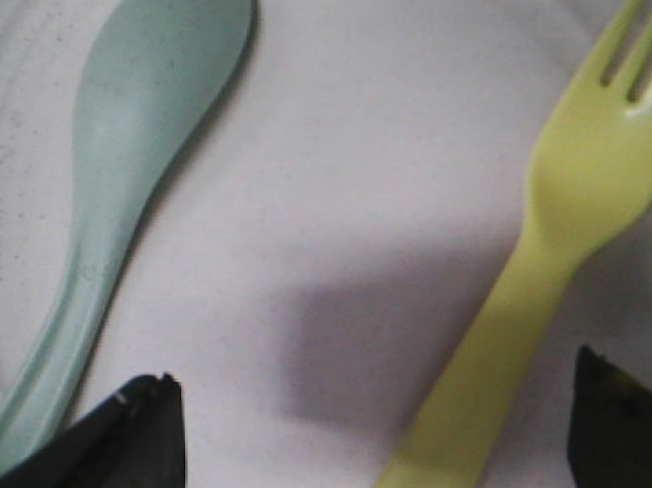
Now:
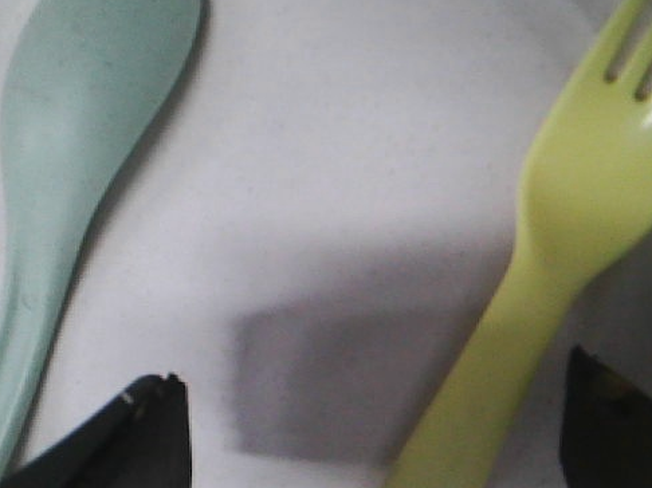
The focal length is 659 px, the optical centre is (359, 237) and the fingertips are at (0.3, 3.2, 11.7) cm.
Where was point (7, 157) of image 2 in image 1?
[78, 142]
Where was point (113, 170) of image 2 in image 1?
[170, 156]
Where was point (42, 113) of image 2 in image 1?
[111, 103]
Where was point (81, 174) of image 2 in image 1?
[142, 157]
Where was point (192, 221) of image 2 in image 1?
[236, 203]
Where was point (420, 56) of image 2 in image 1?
[441, 63]
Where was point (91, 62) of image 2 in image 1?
[157, 61]
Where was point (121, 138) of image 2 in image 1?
[178, 128]
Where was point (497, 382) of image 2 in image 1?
[504, 349]
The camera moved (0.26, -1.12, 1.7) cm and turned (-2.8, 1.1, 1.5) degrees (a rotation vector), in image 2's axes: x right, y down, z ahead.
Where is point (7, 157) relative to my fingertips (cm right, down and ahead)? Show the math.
In image 1: (78, 142)
Lens distortion: small
Corrected for the turn = (78, 142) rotated by (2.8, -1.1, -1.5) degrees = (58, 116)
Shift in x = 58 - 7 = 51 px
Pixels from centre = 58 - 359 = -301 px
Depth = (focal length * move right - pixels from centre * move ahead) / shift = (659 * 0.26 - (-301) * 1.7) / 51 = (171.34 - (-511.7)) / 51 = 683.04 / 51 = 13.4 cm
Right of the camera = (x - centre x) * depth / focal length = (7 - 359) * 13.4 / 659 = -7.2 cm
Down from the camera = (y - centre y) * depth / focal length = (157 - 237) * 13.4 / 659 = -1.6 cm
From the fingertips = (right, down, depth) - fingertips = (-7.2, -1.6, 13.4) - (0.3, 3.2, 11.7) = (-7.5, -4.8, 1.7) cm
Between the fingers? no
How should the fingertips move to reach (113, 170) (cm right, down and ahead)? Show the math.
In image 1: (170, 156)
Lens distortion: small
Corrected for the turn = (170, 156) rotated by (2.8, -1.1, -1.5) degrees = (152, 128)
Shift in y = 128 - 170 = -42 px
Pixels from centre = 128 - 237 = -109 px
Depth = (focal length * move down - pixels from centre * move ahead) / shift = (659 * (-1.12) - (-109) * 1.7) / (-42) = (-738.08 - (-185.3)) / (-42) = -552.78 / (-42) = 13.2 cm
Right of the camera = (x - centre x) * depth / focal length = (113 - 359) * 13.2 / 659 = -4.9 cm
Down from the camera = (y - centre y) * depth / focal length = (170 - 237) * 13.2 / 659 = -1.3 cm
From the fingertips = (right, down, depth) - fingertips = (-4.9, -1.3, 13.2) - (0.3, 3.2, 11.7) = (-5.2, -4.5, 1.5) cm
Between the fingers? no
